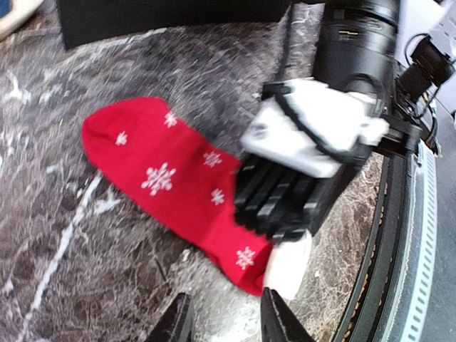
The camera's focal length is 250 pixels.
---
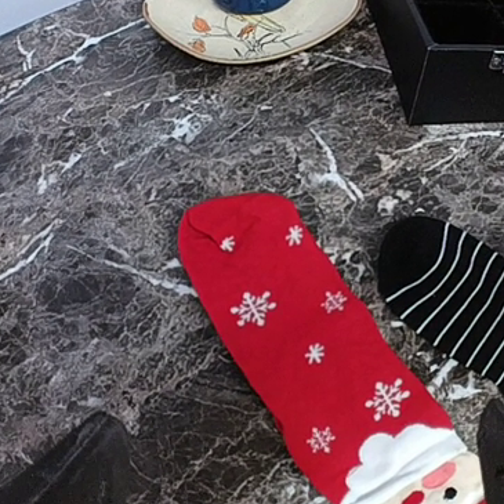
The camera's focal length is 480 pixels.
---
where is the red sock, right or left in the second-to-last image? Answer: Left
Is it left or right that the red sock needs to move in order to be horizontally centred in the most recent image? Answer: Left
